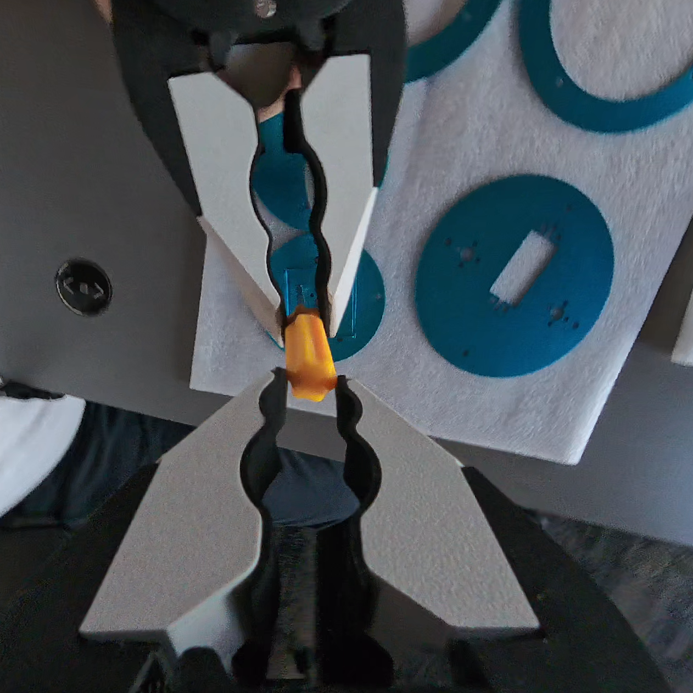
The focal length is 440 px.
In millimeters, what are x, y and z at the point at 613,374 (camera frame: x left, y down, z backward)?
(-177, 22, -310)

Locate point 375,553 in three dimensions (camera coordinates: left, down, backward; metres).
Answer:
(-0.005, 0.035, -0.070)

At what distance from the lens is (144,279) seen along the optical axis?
28.4 centimetres

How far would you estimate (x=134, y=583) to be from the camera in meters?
0.06

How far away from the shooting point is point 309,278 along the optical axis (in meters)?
0.28

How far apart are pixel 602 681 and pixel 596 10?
0.32m

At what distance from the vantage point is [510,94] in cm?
27.4

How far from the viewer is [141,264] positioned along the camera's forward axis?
28.2 cm

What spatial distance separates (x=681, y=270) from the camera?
0.990 feet

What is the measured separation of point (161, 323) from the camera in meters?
0.29

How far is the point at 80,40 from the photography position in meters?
0.26

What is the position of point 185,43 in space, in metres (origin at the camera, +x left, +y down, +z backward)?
(0.051, -0.091, -0.151)

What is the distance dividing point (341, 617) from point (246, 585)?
0.68 meters

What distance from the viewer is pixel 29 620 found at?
0.06m
